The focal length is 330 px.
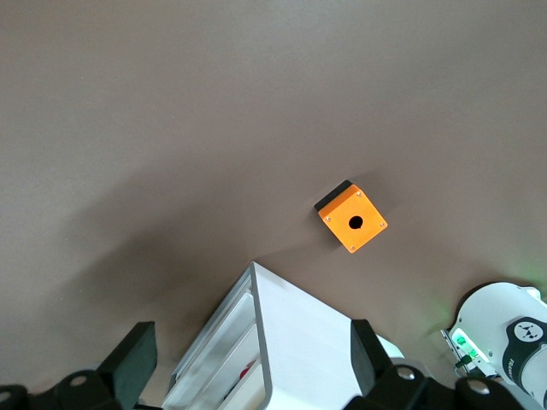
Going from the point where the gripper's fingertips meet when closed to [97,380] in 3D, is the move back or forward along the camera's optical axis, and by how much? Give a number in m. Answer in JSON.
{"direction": "back", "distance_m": 0.060}

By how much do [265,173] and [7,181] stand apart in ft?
1.26

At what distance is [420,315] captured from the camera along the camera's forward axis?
2.096 ft

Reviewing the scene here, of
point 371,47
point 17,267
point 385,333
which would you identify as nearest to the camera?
point 371,47

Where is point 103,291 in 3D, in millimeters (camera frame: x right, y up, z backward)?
(-292, -145, -558)

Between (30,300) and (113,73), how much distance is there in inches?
15.81

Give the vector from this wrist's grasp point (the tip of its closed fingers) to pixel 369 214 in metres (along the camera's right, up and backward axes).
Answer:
(0.151, 0.047, -0.329)

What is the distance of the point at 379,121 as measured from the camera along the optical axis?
1.671 ft

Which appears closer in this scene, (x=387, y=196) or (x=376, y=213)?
(x=376, y=213)

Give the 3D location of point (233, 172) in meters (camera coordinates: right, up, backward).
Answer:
(-0.065, 0.052, -0.514)

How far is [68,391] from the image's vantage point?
3.87 inches

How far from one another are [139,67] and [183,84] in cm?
6.2

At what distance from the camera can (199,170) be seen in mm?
507

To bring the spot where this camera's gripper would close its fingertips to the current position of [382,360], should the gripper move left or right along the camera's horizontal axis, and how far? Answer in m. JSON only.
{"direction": "right", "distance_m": 0.048}

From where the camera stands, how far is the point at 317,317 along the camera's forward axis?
1.718 ft

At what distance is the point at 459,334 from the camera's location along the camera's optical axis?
25.00 inches

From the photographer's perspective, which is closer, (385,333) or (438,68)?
(438,68)

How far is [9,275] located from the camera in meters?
0.53

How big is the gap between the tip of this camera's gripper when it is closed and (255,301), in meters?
0.30

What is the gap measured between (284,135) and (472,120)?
0.990ft

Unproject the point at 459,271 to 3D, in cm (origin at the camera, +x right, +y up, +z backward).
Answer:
(34.3, -12.1, -61.4)

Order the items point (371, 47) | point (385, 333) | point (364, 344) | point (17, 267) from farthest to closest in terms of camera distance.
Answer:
point (385, 333), point (17, 267), point (371, 47), point (364, 344)

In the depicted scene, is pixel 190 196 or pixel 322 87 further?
pixel 190 196

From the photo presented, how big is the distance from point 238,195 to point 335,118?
0.625 ft

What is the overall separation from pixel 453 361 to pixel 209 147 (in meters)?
0.66

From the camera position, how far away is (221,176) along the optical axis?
51.4 centimetres

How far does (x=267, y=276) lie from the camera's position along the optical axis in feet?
1.77
